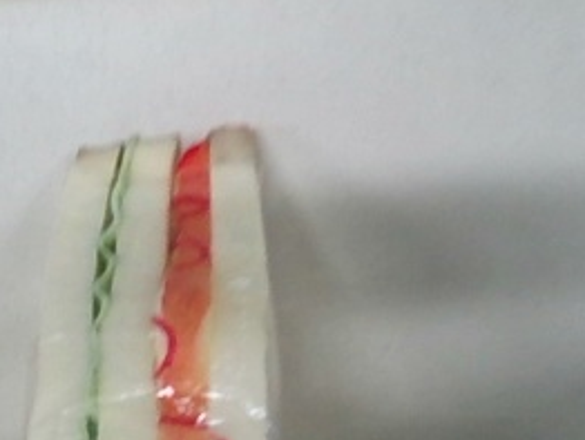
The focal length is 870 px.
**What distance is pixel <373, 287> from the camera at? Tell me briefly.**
Roughly 23.1 cm from the viewpoint.

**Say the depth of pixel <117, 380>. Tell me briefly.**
Roughly 16.3 cm.

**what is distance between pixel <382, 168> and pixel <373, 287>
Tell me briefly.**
About 3.1 cm apart.

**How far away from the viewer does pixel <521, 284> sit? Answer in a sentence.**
It's about 23.1 cm away.

